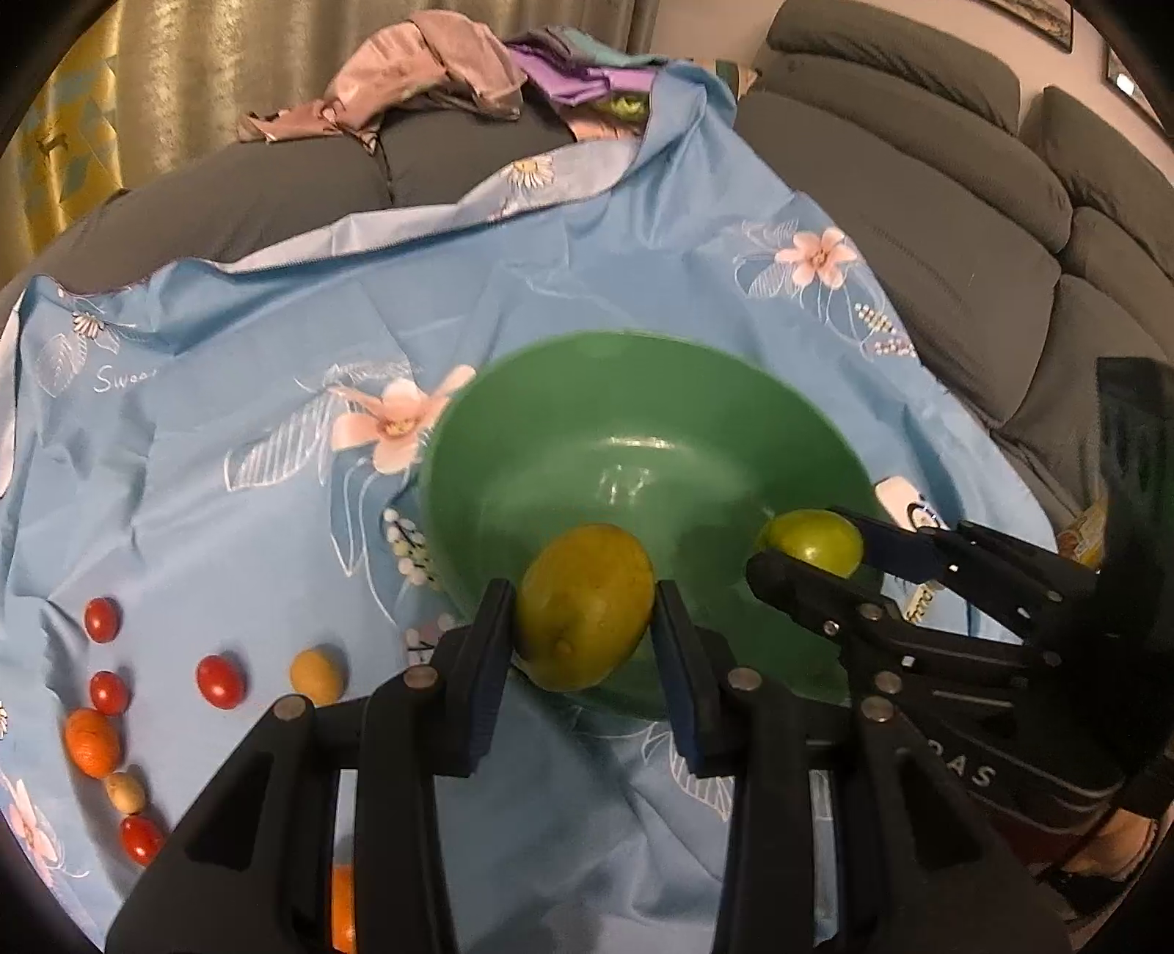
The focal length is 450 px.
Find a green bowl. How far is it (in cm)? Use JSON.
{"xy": [674, 442], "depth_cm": 27.9}
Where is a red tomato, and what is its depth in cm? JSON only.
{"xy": [226, 677], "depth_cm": 14.8}
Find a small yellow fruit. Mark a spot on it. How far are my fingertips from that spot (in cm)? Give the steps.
Where the fingertips would meet: at (587, 597), depth ≈ 13.1 cm
Small yellow fruit: at (585, 594), depth ≈ 10.3 cm
Forward = object depth - fingertip depth = 10.3 - 13.1 = -2.8 cm
Right of the fingertips ≈ -0.1 cm
Down from the fingertips ≈ -0.8 cm
Total distance = √(forward² + right² + down²) = √((-2.8)² + (-0.1)² + (-0.8)²) = 2.9 cm
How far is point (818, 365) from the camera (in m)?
0.419
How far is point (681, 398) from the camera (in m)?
0.265
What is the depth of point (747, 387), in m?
0.244
